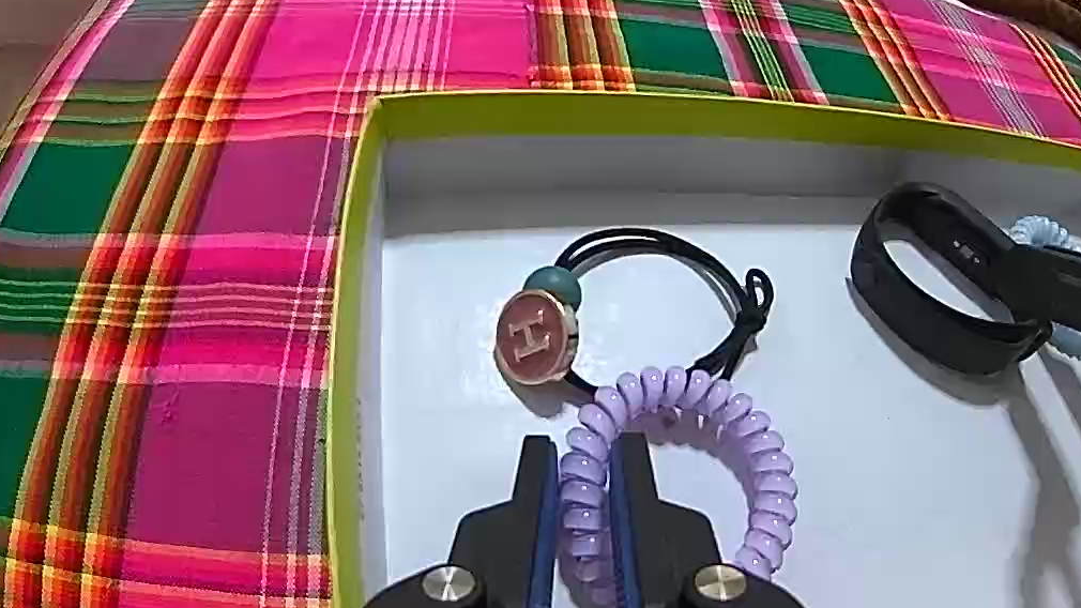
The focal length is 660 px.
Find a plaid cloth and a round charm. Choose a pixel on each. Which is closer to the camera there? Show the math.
Plaid cloth: at (93, 477), depth ≈ 11.0 cm
Round charm: at (533, 328), depth ≈ 13.9 cm
Comparison: 11.0 < 13.9
Answer: plaid cloth
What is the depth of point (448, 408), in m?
0.14
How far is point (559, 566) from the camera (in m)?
0.12
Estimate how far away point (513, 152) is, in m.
0.16
